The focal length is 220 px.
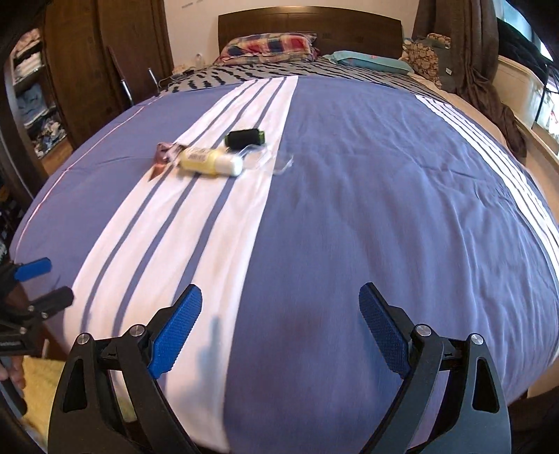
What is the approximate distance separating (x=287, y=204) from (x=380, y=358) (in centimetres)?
15.0

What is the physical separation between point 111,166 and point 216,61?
1307mm

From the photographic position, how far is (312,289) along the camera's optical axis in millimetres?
141

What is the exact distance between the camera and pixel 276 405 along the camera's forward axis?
0.097 metres

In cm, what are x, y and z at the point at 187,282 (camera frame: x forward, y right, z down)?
(15.2, -7.0, 4.0)

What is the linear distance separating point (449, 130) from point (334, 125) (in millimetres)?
350

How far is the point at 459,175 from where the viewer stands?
241mm

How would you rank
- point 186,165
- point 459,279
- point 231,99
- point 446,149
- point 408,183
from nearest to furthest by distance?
point 459,279 < point 408,183 < point 186,165 < point 446,149 < point 231,99

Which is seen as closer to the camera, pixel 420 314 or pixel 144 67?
pixel 420 314

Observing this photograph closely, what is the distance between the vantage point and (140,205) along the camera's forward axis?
0.737ft

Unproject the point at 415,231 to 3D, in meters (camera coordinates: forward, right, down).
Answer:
(0.163, 0.120, 0.002)

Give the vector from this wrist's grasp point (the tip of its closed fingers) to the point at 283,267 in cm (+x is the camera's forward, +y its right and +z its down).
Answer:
(2.5, 0.2, -0.9)

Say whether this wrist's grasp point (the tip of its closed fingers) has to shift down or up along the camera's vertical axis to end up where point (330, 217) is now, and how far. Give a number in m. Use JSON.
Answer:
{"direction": "up", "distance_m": 0.047}

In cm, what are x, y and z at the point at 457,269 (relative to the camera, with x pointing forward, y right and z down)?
(13.5, 15.3, 3.4)

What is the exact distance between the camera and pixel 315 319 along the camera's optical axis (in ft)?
0.418

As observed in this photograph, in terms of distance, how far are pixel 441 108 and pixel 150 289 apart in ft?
3.017

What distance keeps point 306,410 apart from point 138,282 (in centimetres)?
16.3

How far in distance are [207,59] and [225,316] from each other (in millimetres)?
2089

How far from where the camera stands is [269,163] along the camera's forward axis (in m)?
0.251

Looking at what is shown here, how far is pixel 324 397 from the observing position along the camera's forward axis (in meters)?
0.097

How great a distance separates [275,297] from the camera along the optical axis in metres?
0.139

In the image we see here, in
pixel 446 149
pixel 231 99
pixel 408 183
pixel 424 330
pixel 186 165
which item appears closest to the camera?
pixel 424 330

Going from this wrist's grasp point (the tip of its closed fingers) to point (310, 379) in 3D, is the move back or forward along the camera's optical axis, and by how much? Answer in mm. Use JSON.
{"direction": "back", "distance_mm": 25}

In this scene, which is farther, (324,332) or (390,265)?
(390,265)

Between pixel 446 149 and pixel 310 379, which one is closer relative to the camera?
pixel 310 379

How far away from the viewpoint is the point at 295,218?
0.612ft

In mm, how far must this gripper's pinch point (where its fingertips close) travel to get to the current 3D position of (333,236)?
66
